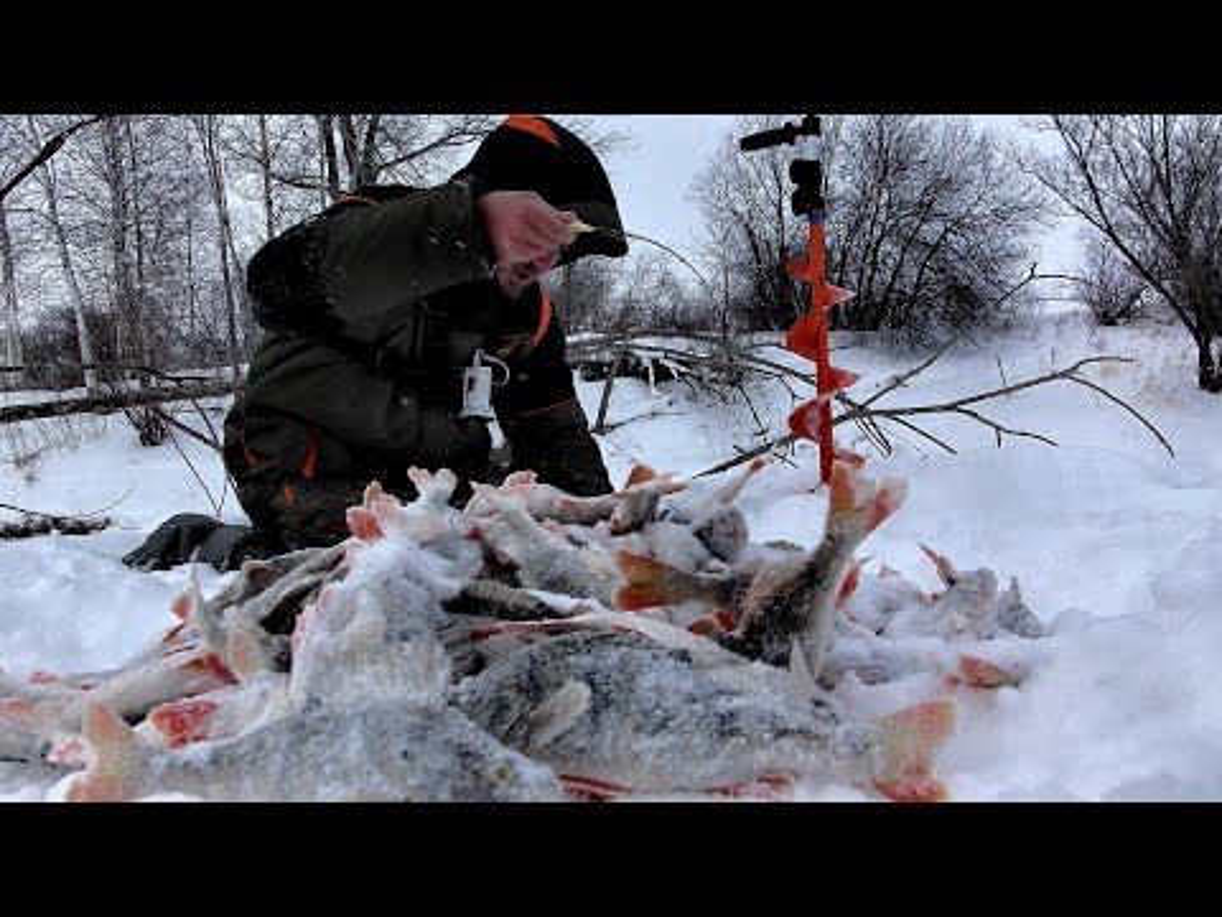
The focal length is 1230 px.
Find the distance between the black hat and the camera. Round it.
2.2 m.
